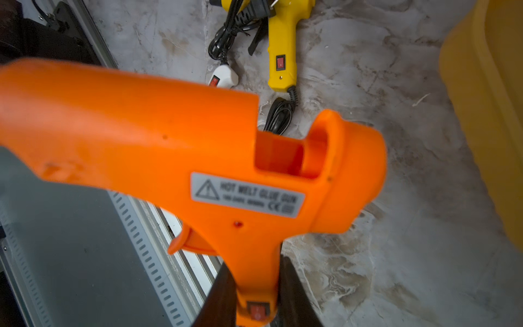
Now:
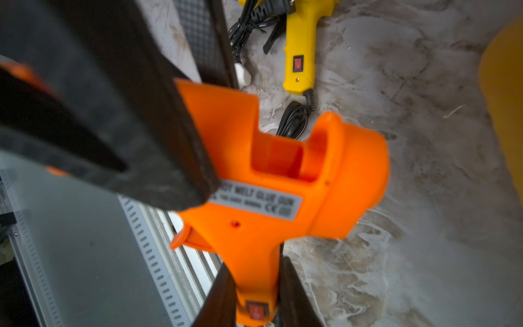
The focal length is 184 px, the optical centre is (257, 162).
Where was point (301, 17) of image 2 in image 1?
[282, 20]
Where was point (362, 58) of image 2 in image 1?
[339, 55]
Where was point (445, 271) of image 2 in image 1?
[423, 246]
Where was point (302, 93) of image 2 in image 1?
[286, 90]
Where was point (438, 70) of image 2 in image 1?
[405, 63]
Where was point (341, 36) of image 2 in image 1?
[318, 36]
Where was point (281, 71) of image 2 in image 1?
[266, 70]
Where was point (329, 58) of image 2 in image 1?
[309, 57]
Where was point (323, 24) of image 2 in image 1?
[302, 26]
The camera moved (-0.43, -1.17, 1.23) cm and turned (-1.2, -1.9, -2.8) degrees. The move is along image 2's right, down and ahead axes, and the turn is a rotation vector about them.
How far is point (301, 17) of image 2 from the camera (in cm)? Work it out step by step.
Match in image 1: (282, 20)
Lens distortion: small, but non-square pixels can throw off triangulation
Estimated depth ≈ 18.4 cm
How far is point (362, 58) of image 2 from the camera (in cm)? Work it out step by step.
Match in image 1: (339, 55)
Lens distortion: small, but non-square pixels can throw off triangulation
Estimated depth ≈ 19.0 cm
